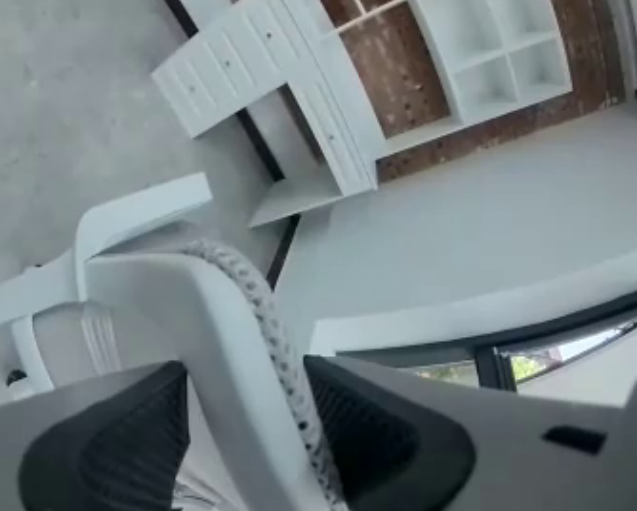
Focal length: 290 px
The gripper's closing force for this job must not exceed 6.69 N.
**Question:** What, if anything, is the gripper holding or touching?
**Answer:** A white frame with a grey mesh edge lies between its black fingers, but it isn't clear whether they are touching it.

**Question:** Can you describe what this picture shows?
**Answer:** A tilted view of a room with white furniture with drawers and open shelves, a brown wall behind it and a window, with two black gripper fingers on either side of a white frame with mesh in the foreground.

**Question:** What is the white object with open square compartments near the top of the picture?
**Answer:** A shelving unit

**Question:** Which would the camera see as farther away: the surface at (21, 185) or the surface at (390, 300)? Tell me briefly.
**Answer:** The surface at (390, 300) is deeper.

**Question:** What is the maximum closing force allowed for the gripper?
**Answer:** 6.69 N

